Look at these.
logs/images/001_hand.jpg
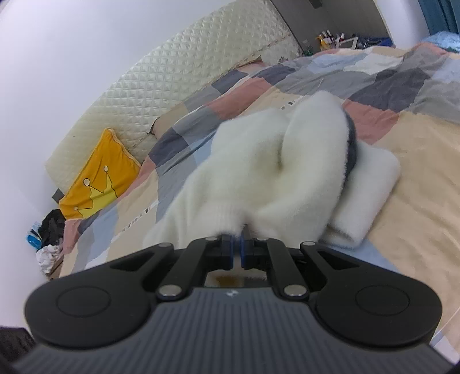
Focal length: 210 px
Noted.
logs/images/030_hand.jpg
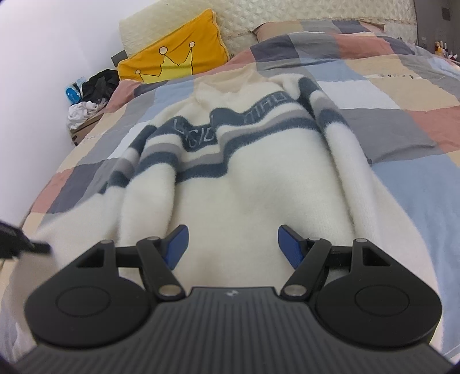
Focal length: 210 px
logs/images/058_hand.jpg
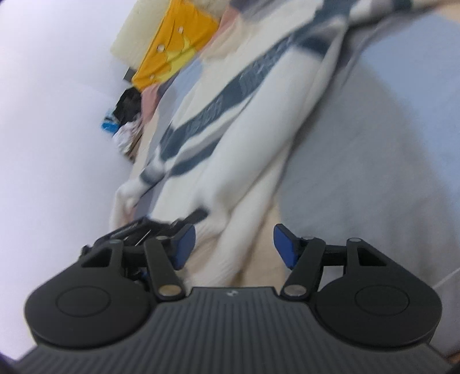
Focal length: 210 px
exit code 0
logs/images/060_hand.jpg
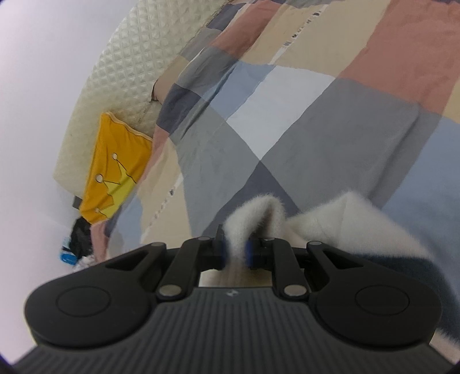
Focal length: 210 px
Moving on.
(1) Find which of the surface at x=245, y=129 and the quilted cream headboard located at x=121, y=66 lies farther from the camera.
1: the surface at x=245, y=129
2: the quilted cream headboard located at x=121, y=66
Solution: 2
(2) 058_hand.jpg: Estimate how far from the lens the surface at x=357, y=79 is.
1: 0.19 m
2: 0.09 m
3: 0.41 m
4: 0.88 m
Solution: 1
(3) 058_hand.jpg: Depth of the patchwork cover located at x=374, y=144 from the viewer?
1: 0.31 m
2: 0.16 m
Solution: 2
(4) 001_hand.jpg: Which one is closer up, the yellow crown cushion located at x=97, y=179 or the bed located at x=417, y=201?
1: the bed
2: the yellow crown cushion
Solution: 1
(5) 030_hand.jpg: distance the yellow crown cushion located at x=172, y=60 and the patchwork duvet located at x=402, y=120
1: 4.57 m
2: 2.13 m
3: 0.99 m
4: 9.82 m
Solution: 3
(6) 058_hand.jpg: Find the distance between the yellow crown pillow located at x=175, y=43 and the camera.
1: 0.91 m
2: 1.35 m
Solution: 1
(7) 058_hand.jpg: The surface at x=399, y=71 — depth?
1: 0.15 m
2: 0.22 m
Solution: 1
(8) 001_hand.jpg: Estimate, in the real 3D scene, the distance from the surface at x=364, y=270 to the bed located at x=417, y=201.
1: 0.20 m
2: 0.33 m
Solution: 1
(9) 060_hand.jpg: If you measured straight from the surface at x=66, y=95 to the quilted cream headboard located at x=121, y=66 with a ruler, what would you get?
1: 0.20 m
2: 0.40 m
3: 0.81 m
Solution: 2
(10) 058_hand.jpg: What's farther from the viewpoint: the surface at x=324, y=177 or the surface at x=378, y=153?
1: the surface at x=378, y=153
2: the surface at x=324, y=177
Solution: 2
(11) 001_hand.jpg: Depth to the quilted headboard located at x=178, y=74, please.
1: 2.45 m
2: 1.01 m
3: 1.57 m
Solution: 2
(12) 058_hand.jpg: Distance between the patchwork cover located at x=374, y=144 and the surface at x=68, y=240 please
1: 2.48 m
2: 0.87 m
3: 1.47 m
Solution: 3
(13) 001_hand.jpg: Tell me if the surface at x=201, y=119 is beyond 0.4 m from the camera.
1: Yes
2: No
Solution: 1
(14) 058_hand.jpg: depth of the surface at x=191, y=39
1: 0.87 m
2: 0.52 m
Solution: 1
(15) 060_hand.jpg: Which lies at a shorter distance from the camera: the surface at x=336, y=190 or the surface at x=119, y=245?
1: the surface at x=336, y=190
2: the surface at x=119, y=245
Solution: 1
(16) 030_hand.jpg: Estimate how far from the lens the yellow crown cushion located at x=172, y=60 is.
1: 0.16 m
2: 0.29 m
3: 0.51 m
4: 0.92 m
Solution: 4
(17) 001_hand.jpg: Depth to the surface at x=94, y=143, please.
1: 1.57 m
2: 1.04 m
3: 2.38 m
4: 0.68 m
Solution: 2
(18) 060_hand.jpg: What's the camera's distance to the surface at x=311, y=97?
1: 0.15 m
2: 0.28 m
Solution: 2
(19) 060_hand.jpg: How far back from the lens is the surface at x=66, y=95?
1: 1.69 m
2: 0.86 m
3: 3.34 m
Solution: 2
